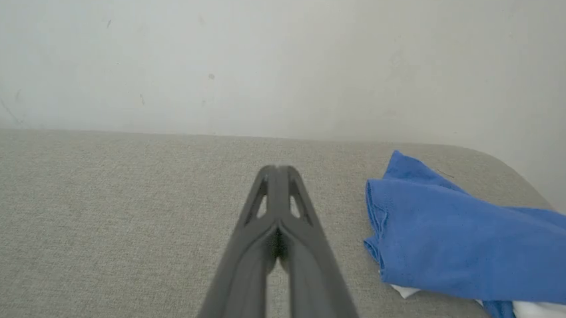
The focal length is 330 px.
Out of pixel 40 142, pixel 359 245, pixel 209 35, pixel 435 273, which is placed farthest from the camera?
pixel 209 35

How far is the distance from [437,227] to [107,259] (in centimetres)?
26.4

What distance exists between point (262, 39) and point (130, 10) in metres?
0.203

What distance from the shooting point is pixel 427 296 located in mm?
256

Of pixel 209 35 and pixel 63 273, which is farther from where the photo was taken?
pixel 209 35

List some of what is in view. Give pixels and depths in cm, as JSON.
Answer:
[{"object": "garment", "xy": [489, 247], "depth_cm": 25.3}]

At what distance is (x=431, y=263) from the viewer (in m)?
0.248

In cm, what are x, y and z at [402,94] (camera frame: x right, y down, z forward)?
(20.0, -11.0, 54.7)

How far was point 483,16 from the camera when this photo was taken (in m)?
0.471

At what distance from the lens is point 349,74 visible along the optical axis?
0.528 m

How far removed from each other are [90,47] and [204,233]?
1.333 ft

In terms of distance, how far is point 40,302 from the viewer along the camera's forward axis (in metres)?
0.229

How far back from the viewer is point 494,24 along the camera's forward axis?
1.566 ft

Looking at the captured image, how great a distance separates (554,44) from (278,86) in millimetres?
439

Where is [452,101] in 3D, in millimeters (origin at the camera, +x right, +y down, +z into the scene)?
(288, -98, 553)

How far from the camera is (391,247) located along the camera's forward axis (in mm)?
258

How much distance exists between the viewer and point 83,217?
29.6 cm

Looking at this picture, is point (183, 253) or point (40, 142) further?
point (40, 142)
